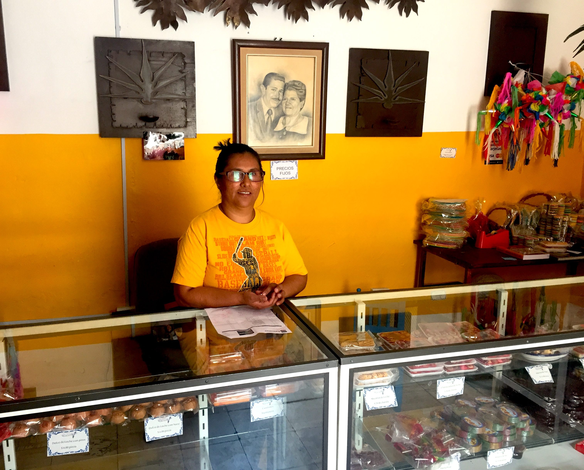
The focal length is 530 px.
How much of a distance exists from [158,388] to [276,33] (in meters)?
2.55

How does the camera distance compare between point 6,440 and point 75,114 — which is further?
point 75,114

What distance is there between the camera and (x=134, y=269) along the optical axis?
2949 millimetres

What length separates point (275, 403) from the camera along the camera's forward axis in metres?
1.52

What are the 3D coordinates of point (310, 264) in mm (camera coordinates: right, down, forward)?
(123, 198, 3615)

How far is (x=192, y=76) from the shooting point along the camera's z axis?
311 centimetres

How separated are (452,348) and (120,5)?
256 centimetres

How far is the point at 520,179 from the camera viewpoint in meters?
3.99

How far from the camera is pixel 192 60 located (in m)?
3.09

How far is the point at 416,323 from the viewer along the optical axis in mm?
1767

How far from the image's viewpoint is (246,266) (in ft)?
7.06

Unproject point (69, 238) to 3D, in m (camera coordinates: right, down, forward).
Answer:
(-1.31, 0.02, 3.12)

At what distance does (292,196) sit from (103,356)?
85.5 inches

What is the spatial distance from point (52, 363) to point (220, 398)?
1.50ft

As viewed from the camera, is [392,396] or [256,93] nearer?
[392,396]

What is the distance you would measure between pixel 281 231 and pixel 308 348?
0.87m

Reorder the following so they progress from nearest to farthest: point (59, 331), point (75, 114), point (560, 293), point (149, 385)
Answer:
point (149, 385) < point (59, 331) < point (560, 293) < point (75, 114)

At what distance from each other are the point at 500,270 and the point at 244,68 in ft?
7.60

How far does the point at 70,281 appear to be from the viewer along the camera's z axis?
317cm

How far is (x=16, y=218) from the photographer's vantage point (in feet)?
9.87

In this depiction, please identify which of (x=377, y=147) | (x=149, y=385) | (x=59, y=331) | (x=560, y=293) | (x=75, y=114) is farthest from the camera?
(x=377, y=147)

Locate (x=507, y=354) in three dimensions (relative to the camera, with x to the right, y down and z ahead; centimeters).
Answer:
(67, 37, 164)
